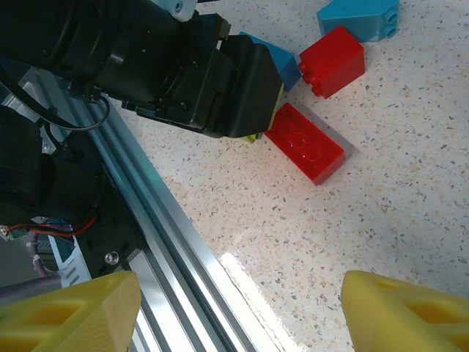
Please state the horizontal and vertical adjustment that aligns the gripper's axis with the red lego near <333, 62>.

Aiming the tool tip at the red lego near <333, 62> without moving forward requires 0.072 metres right and 0.055 metres up.

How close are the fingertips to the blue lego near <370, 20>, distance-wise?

Right now, the blue lego near <370, 20> is 0.226 metres from the gripper tips.

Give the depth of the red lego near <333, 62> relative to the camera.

The camera depth at the red lego near <333, 62> is 0.219 metres.

